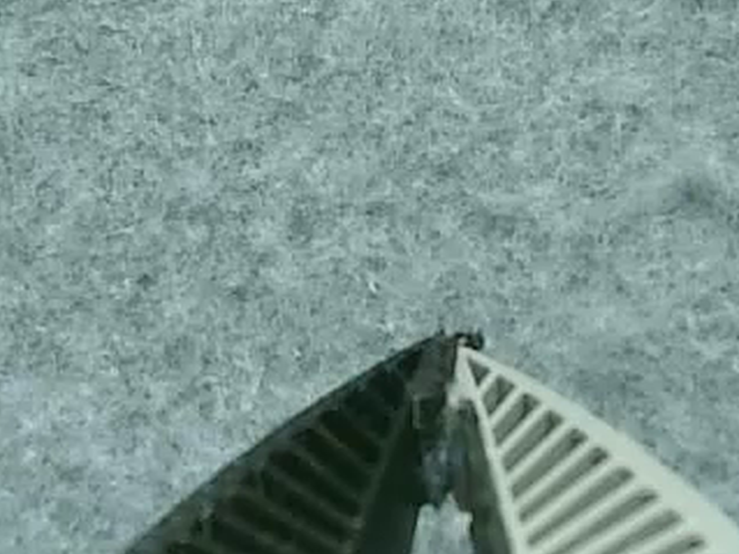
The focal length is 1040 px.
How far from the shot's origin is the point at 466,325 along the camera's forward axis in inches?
5.93

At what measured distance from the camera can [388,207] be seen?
6.18 inches

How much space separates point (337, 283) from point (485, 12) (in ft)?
0.153

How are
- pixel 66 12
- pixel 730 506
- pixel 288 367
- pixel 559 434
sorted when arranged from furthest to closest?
pixel 66 12 > pixel 288 367 > pixel 730 506 > pixel 559 434

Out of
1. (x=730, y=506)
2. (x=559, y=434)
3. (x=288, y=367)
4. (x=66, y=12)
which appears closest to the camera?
(x=559, y=434)

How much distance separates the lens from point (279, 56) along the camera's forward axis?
166mm

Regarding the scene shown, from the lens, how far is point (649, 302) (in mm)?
142

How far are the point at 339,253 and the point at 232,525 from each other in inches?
2.62

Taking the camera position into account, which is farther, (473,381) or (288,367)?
(288,367)

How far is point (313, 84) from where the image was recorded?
16.4 centimetres

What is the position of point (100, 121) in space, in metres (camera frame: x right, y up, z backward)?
(-0.044, 0.026, -0.176)

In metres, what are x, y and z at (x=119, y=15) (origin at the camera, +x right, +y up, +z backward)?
(-0.042, 0.044, -0.177)

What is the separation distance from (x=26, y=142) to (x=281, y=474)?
3.89 inches

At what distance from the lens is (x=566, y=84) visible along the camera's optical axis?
150 mm

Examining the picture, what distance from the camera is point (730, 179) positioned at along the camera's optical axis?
140 mm

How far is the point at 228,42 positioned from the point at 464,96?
0.041 metres

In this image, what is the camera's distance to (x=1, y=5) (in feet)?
0.607

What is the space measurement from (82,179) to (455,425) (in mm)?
86

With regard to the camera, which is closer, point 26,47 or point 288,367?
point 288,367

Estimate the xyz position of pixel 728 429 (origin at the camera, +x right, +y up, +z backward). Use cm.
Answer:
(4.8, -2.0, -13.7)

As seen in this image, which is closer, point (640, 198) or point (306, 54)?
point (640, 198)

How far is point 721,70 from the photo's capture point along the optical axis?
14.3 cm

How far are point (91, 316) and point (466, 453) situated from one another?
80mm
